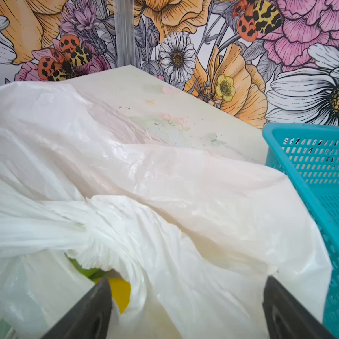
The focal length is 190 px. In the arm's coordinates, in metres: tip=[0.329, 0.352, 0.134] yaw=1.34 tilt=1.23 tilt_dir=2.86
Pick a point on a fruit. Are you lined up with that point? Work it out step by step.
Fruit: pixel (118, 289)
Going straight down, the gripper lands at: (166, 329)
Gap right in the picture ≈ -0.041 m
Gap up in the picture ≈ 0.014 m
Picture right, in the arm's axes = (cos(yaw), sin(yaw)) = (cos(1.34), sin(1.34)) = (0.229, 0.973)
Picture up, in the arm's axes = (-sin(yaw), cos(yaw)) = (-0.973, 0.229)
Move = gap right · picture right + gap up · picture up = -0.041 · (0.229, 0.973) + 0.014 · (-0.973, 0.229) = (-0.023, -0.037) m
Target = tip + move = (0.329, 0.352) + (-0.023, -0.037) = (0.306, 0.315) m
Length of the move = √((-0.023)² + (-0.037)²) = 0.044 m
Lined up (within 0.02 m)? 0.044 ≥ 0.02, so no
